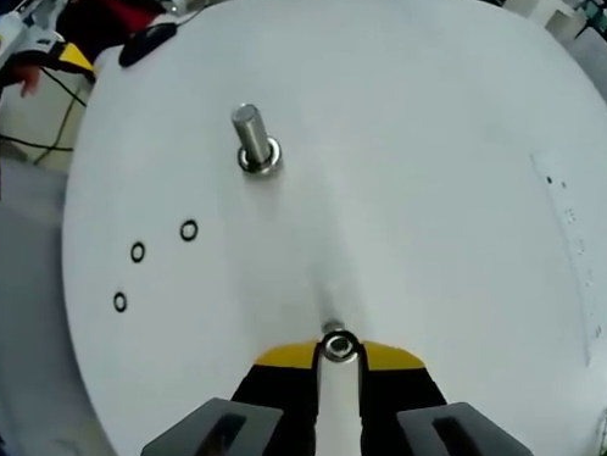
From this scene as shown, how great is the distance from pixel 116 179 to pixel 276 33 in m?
0.266

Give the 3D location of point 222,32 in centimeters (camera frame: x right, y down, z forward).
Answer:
(-12.6, -28.2, 28.5)

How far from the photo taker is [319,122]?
226 millimetres

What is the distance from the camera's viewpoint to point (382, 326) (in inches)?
6.95

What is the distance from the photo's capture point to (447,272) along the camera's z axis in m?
0.184

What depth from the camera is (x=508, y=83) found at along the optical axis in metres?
0.244

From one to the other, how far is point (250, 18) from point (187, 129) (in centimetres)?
22.3

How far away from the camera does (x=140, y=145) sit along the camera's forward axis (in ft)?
0.770

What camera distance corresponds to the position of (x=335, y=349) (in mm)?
123

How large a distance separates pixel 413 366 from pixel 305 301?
0.374ft

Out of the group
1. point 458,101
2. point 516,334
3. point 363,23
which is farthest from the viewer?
point 363,23

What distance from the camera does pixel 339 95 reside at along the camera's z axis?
23.5 centimetres

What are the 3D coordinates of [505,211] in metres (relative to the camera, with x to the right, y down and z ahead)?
(0.193, -0.017, 0.194)

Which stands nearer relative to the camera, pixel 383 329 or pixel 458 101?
pixel 383 329

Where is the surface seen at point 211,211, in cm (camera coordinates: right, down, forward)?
(-7.7, -1.4, 20.8)

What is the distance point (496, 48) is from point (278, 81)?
0.387m

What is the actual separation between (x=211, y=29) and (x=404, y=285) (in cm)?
42.3

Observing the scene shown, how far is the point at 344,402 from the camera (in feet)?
0.532

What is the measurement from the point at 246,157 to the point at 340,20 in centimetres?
26.9

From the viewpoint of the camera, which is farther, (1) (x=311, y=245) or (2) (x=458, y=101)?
(2) (x=458, y=101)

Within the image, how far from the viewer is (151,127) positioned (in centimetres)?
24.0

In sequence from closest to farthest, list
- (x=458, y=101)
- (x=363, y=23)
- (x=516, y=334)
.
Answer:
(x=516, y=334) < (x=458, y=101) < (x=363, y=23)
